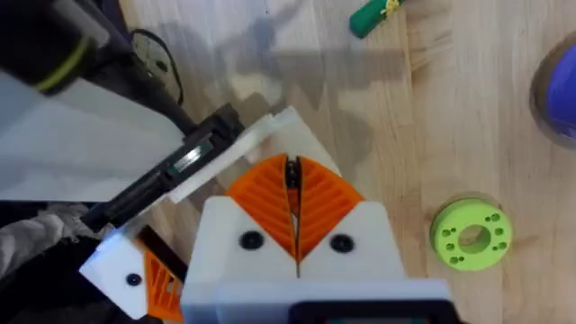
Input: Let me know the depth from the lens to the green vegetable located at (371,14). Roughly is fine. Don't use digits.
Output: three hundred fifteen millimetres
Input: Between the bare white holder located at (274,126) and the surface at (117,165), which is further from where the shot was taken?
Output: the bare white holder located at (274,126)
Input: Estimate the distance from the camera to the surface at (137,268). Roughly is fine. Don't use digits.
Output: two hundred seventeen millimetres
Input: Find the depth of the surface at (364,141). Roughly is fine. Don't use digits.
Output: three hundred seventy-four millimetres
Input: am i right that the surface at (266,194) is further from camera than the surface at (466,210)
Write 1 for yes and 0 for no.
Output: 0
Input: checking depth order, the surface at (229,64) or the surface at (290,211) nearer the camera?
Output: the surface at (290,211)
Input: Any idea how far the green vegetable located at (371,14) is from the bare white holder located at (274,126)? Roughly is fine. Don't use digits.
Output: one hundred ninety-six millimetres
